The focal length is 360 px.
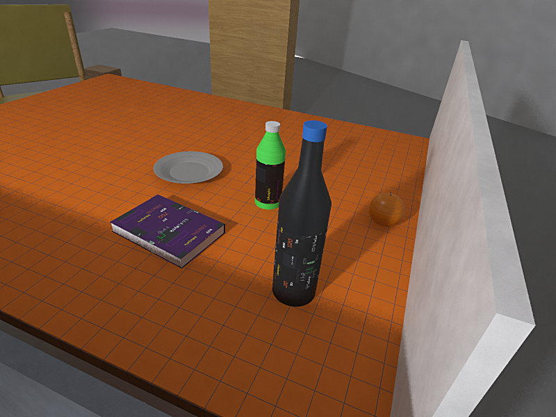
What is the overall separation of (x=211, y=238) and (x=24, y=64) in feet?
5.54

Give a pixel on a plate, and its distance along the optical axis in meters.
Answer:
(187, 167), 0.954 meters

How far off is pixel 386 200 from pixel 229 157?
0.47 meters

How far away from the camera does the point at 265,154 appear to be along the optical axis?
2.456 ft

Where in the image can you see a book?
(169,229)

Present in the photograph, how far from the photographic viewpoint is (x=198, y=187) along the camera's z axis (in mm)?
883

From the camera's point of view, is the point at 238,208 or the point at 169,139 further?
the point at 169,139

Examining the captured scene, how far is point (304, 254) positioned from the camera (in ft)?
1.74

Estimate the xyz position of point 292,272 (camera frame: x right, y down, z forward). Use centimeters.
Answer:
(2.2, 9.8, 55.4)

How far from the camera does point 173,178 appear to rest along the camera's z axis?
0.89 meters

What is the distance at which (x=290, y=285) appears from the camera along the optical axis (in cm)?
57.0

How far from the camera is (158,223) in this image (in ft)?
2.35

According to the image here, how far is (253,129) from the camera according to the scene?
1.20 m

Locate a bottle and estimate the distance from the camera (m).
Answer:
(270, 167), 0.763 m

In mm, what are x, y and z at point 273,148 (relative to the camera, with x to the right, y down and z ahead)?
(-9, -124, 746)

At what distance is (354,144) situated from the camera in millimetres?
1159

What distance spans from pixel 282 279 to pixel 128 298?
25.3 centimetres

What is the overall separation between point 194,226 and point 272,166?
0.20 meters

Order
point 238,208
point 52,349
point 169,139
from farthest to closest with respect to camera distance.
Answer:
point 52,349 → point 169,139 → point 238,208

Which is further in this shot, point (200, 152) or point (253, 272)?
point (200, 152)
